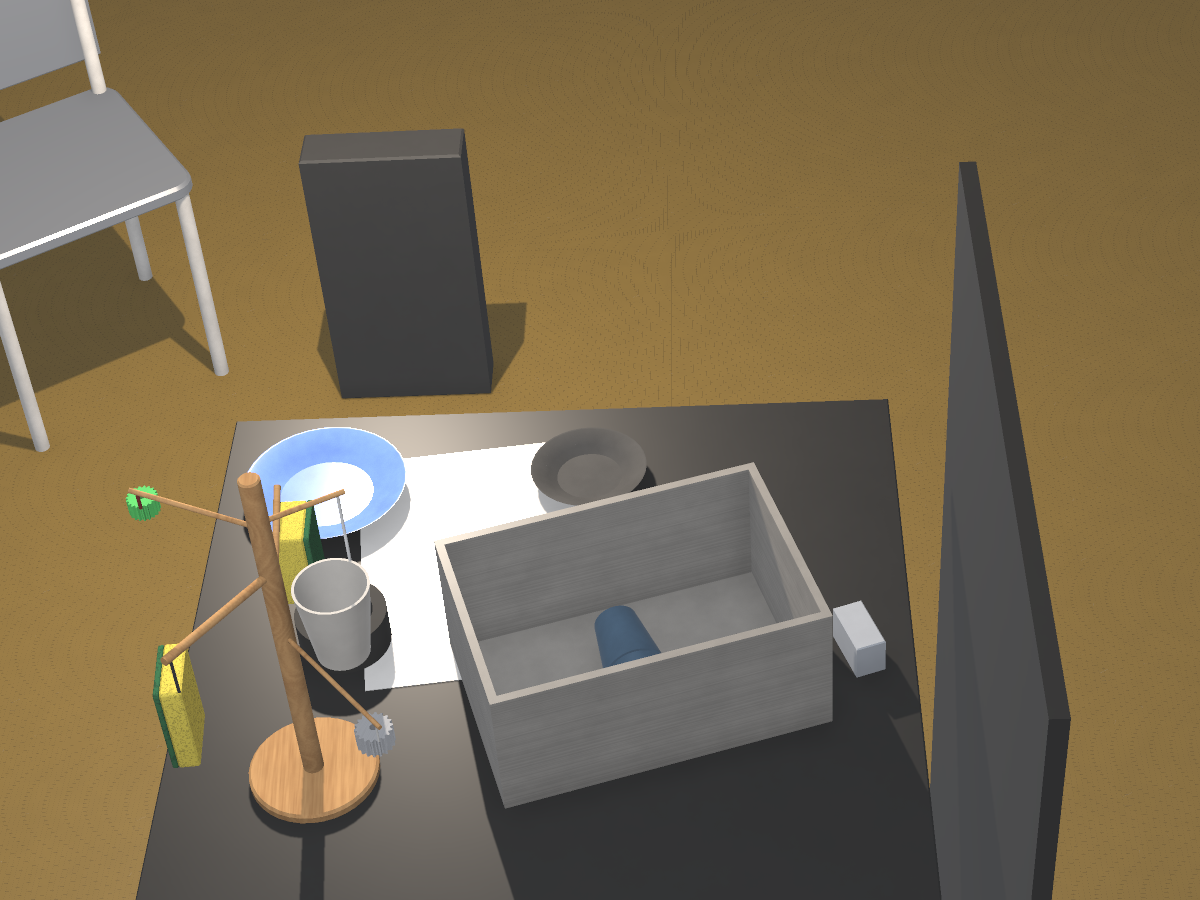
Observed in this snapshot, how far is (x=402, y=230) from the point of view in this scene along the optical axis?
13.773ft

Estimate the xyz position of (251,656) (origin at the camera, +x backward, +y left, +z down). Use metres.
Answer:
(-2.718, 0.411, 0.243)

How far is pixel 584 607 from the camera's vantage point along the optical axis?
2.72m

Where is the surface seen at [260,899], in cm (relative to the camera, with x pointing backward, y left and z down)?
(-245.2, 36.1, 47.8)

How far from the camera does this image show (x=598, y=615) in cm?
272.5

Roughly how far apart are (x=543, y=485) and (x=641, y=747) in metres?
0.47

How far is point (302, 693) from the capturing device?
8.123 ft

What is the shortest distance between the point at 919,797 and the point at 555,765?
0.40 metres

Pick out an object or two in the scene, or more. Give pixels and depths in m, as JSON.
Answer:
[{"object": "sponge", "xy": [179, 709], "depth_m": 2.311}, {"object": "gear", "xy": [146, 505], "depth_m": 2.353}]

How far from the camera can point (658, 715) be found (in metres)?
2.49

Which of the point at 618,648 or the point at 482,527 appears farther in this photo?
the point at 482,527

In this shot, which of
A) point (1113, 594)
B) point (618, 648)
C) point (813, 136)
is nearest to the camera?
point (618, 648)

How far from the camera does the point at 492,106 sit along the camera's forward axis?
5202 mm

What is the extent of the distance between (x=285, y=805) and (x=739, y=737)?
50.5 centimetres

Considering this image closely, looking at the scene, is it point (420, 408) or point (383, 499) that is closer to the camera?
point (383, 499)

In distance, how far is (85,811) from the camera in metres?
3.75

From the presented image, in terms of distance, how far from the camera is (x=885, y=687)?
2.62m

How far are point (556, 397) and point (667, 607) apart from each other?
5.719 ft
